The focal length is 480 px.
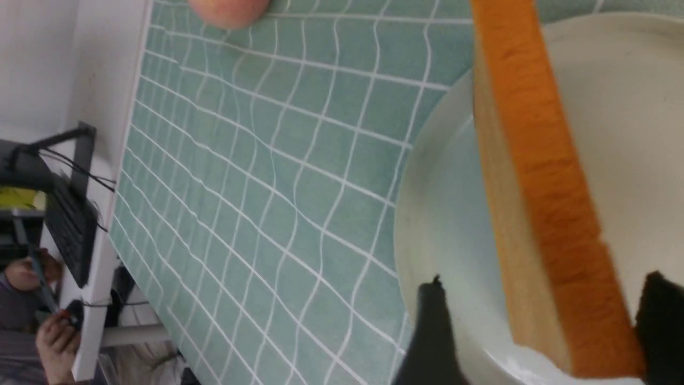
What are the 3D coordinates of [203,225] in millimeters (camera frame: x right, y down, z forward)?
(-166, 28, 542)

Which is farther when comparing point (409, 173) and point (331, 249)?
point (331, 249)

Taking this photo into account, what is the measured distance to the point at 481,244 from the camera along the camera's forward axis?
25.6 cm

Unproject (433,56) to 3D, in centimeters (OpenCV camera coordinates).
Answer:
(4.9, -8.7, 29.3)

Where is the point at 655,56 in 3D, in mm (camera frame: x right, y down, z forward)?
(122, -58, 195)

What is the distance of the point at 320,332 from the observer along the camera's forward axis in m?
0.359

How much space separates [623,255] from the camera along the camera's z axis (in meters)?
0.202

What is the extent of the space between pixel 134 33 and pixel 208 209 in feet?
1.524

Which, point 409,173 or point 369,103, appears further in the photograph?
point 369,103

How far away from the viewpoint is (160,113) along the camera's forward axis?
0.690 metres

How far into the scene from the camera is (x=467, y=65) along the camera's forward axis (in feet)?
0.895

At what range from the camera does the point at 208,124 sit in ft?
1.819

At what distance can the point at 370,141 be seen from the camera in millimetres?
335

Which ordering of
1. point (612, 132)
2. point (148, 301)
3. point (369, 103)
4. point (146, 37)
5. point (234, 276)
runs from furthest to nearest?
point (146, 37) > point (148, 301) > point (234, 276) > point (369, 103) > point (612, 132)

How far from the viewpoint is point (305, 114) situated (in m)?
0.399

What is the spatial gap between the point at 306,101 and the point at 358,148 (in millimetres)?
82

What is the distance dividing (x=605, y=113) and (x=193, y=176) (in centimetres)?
47.2

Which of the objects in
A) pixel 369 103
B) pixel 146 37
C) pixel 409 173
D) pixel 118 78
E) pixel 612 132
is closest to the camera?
pixel 612 132

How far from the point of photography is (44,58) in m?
1.457

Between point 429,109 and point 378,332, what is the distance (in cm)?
14.5

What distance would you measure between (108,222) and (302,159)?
617 millimetres

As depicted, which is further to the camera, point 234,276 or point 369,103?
point 234,276

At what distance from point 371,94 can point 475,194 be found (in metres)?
0.117
